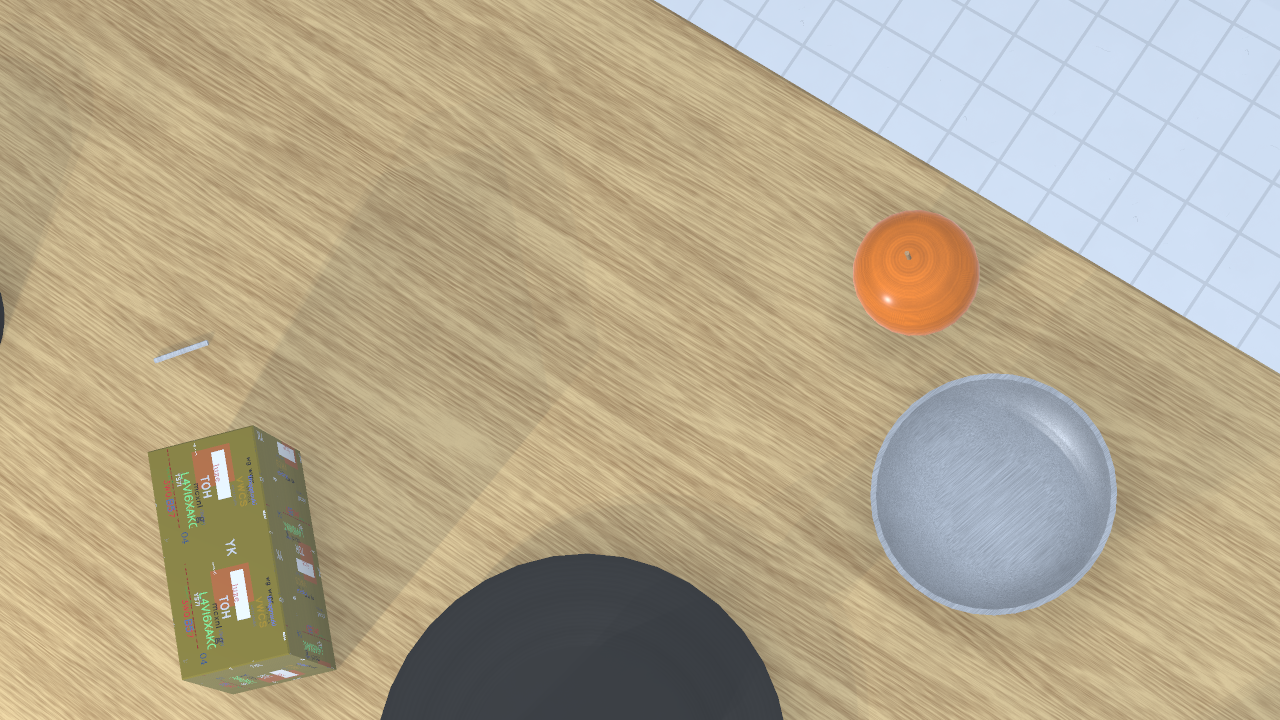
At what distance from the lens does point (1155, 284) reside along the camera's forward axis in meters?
2.38

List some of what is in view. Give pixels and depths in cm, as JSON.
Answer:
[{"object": "box", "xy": [240, 561], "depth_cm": 144.5}]

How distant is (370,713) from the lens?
4.893ft

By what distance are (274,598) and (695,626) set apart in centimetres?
23.1

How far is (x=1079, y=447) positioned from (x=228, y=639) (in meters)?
0.47

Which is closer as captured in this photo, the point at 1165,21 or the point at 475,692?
the point at 475,692

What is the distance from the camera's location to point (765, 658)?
144.9cm

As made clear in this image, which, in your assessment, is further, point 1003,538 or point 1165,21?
point 1165,21

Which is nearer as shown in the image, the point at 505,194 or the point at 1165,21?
the point at 505,194

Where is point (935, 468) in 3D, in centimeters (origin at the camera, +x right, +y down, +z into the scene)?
(16.2, 6.0, 144.3)

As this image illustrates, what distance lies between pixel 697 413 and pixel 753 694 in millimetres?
165

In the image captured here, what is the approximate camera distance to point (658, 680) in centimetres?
145.6

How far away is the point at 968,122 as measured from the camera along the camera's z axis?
8.054 feet

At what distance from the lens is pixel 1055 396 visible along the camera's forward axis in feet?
4.59

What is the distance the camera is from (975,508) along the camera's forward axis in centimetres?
143.9

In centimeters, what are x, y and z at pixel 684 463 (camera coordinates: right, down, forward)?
(2.5, 5.8, 148.4)

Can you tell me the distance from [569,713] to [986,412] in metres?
0.28

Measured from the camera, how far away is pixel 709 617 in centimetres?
144.5
